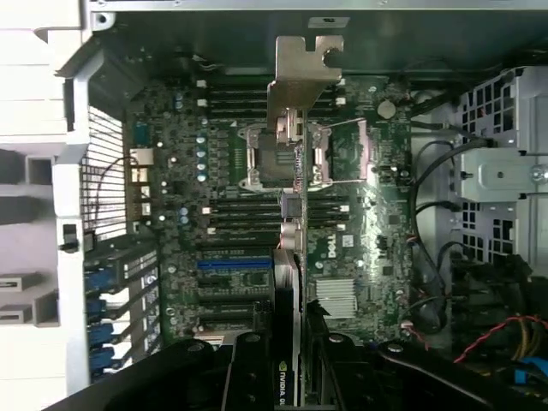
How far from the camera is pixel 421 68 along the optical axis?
0.360 meters

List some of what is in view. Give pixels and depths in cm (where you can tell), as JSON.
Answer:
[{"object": "gpu", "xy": [292, 218]}, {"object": "narrow silver metal bracket", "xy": [304, 73], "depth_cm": 11.9}, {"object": "square silver processor socket", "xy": [320, 157], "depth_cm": 36.7}]

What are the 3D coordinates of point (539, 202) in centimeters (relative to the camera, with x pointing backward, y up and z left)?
(-30.3, 0.6, -24.2)

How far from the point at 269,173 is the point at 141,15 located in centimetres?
19.1

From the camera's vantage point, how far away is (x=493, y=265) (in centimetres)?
33.2

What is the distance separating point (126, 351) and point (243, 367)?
0.780 feet

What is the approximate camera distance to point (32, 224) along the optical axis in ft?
1.256

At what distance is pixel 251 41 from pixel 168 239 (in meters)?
0.220

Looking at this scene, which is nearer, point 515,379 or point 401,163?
point 515,379

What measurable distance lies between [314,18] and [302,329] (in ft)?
0.736

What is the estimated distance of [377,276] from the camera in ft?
1.250

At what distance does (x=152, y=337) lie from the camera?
34.7 centimetres

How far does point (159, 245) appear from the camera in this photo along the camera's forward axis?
0.373 m

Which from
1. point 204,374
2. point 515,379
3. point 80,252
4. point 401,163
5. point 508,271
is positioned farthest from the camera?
point 401,163

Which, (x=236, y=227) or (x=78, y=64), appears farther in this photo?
(x=236, y=227)

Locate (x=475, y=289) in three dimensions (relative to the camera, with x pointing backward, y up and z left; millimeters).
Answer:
(-315, -76, -191)

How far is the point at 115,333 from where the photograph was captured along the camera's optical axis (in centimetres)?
26.9

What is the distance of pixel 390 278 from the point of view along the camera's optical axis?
1.252 ft
